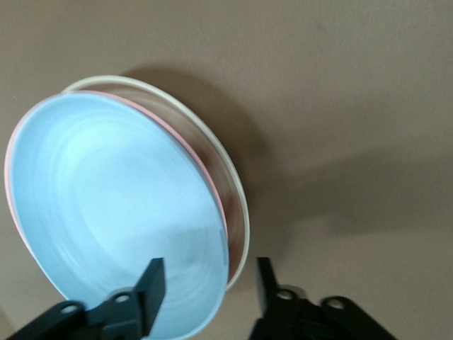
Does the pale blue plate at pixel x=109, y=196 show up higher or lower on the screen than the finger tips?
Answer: Higher
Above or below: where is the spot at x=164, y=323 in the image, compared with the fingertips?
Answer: Below
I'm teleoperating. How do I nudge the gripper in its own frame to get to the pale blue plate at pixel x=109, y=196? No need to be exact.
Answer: Left: 8 cm, then up: 3 cm, then forward: 6 cm
